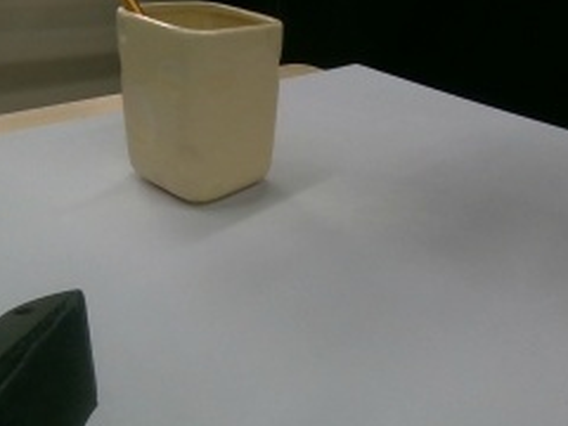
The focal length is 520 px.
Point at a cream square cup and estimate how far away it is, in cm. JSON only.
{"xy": [197, 48], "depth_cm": 28.2}
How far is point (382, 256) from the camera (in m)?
0.317
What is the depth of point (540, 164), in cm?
46.5
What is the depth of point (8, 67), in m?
1.366
